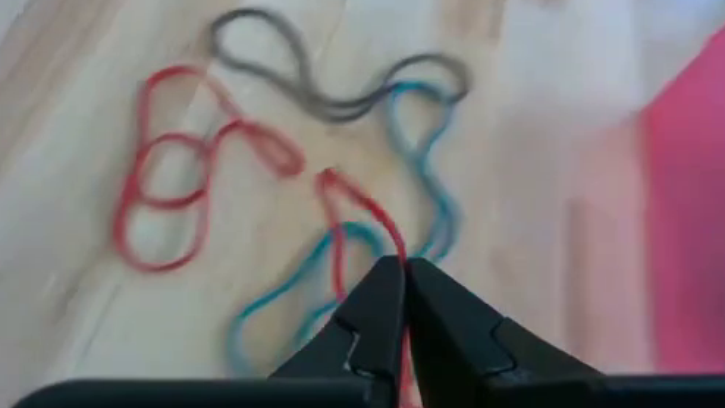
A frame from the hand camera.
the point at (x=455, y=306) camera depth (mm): 80
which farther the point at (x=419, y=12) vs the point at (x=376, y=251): point at (x=419, y=12)
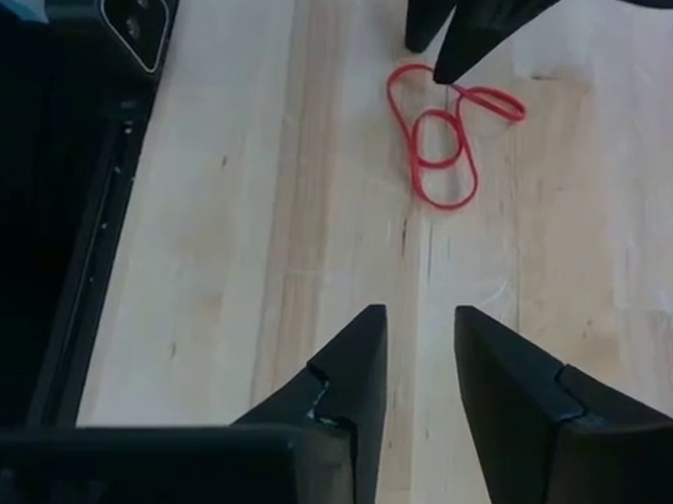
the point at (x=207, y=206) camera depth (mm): 234
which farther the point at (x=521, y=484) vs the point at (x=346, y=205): point at (x=346, y=205)
